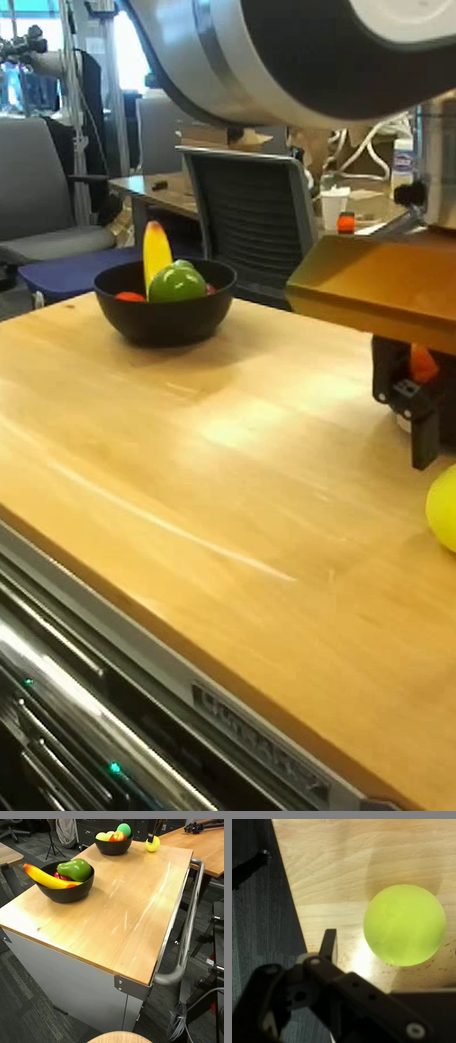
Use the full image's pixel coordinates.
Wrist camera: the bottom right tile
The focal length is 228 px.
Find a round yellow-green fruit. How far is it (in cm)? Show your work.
Position in the image: (405, 925)
Edges: (392, 965), (416, 886)
Size in pixels = sqrt((416 - 392)^2 + (965 - 886)^2) = 83 px
Physical size ≈ 5.7 cm
Depth = focal length * physical size / size in pixels = 228 * 5.7 / 83 = 15.7 cm
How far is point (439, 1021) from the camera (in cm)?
7.9
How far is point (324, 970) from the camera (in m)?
0.103
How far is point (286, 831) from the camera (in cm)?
17.5
